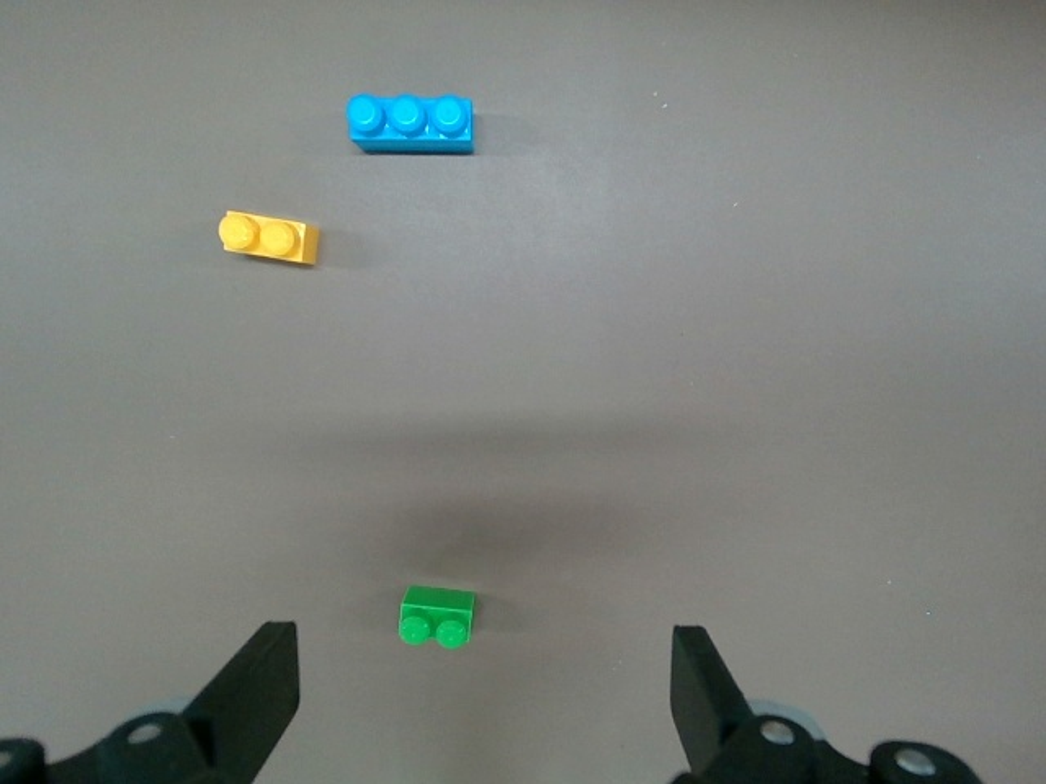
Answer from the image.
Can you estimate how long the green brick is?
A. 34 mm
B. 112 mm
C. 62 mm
C
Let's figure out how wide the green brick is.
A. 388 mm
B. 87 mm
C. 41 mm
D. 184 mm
C
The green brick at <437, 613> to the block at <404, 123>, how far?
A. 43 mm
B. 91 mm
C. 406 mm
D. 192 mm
C
